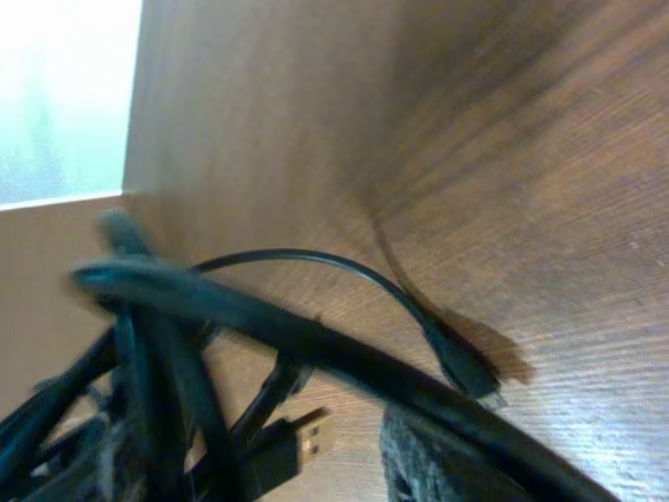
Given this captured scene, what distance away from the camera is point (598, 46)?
138 millimetres

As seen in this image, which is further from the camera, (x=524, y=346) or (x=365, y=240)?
(x=365, y=240)

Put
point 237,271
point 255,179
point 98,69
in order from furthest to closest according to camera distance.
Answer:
1. point 98,69
2. point 237,271
3. point 255,179

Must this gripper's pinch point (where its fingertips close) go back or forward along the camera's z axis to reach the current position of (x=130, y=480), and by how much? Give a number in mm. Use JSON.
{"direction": "back", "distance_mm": 32}

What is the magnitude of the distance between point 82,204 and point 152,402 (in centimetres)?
94.9

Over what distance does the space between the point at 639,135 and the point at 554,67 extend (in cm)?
3.3

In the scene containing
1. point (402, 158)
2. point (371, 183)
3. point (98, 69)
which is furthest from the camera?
point (98, 69)

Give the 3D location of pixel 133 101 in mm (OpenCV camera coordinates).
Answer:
(-310, -231, 664)

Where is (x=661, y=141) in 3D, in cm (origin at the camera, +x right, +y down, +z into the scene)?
(8.8, -3.0, 13.1)

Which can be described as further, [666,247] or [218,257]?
[218,257]

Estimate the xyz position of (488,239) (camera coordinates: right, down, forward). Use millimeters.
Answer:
(59, -5, 184)

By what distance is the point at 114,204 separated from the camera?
35.97 inches

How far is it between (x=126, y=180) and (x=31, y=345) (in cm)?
34.9

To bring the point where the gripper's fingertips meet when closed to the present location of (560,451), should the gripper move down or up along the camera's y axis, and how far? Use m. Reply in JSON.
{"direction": "down", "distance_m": 0.040}

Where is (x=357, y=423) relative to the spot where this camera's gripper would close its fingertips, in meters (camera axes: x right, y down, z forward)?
(0.024, 0.077, 0.201)

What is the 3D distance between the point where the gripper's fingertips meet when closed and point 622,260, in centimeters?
11.3

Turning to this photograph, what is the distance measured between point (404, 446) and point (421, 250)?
0.14 metres

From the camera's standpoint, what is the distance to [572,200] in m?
0.15

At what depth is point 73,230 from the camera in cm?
85.6

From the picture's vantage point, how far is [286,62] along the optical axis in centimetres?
27.9

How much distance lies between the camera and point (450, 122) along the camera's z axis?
0.611 feet

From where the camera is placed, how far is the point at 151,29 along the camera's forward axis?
19.97 inches

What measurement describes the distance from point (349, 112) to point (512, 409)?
158 mm

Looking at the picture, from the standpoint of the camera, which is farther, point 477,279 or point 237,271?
point 237,271

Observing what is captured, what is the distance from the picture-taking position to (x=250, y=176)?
35.7 cm

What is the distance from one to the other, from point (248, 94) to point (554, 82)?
0.763ft

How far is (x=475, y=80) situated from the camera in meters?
0.17
